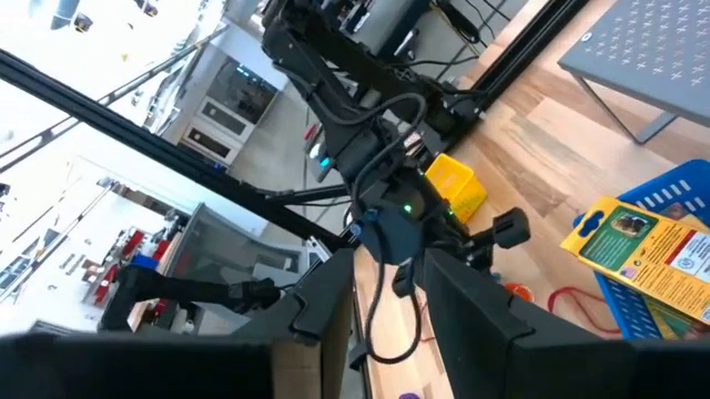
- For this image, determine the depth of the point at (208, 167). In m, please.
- 0.697m
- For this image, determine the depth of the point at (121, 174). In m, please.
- 3.708m
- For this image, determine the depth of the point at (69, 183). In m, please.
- 3.804m
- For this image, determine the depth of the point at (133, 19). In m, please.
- 3.698m
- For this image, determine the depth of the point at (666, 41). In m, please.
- 0.271m
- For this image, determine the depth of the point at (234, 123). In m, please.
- 4.681m
